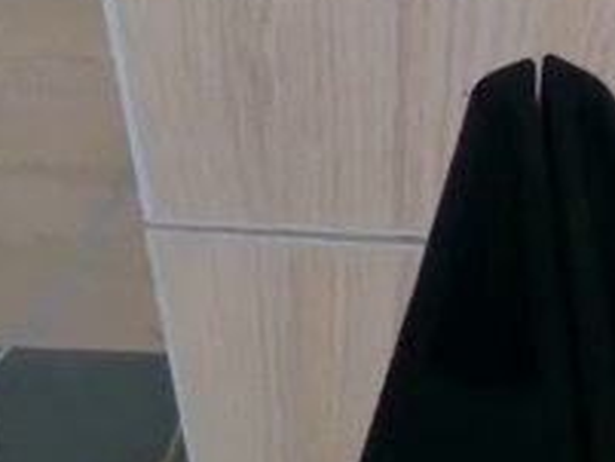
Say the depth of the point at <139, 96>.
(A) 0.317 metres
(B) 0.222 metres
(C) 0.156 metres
A
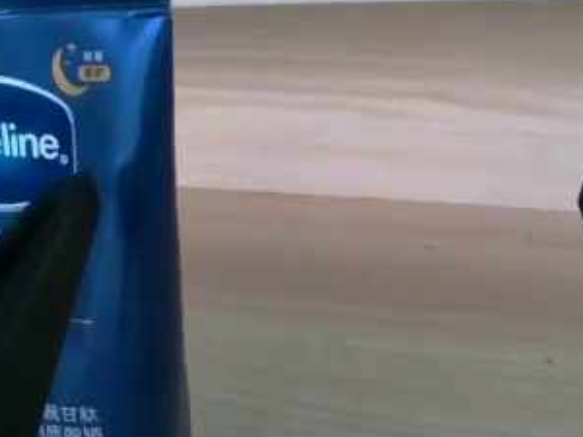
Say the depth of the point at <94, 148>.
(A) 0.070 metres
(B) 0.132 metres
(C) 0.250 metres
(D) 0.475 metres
B
